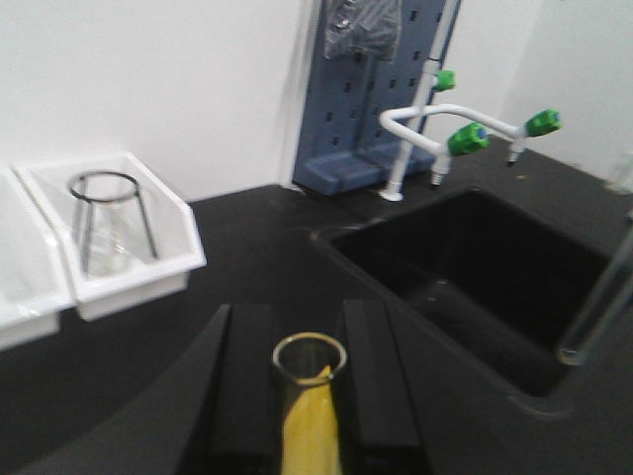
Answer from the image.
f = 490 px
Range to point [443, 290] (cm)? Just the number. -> 122.4
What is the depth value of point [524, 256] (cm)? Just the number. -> 108.1
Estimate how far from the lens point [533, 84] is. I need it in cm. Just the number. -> 141.8
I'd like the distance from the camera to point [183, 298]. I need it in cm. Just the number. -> 64.6
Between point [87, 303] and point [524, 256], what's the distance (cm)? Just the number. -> 89.7
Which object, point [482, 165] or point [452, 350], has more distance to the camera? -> point [482, 165]
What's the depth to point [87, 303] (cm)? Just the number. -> 56.5
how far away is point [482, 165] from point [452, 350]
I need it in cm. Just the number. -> 74.3
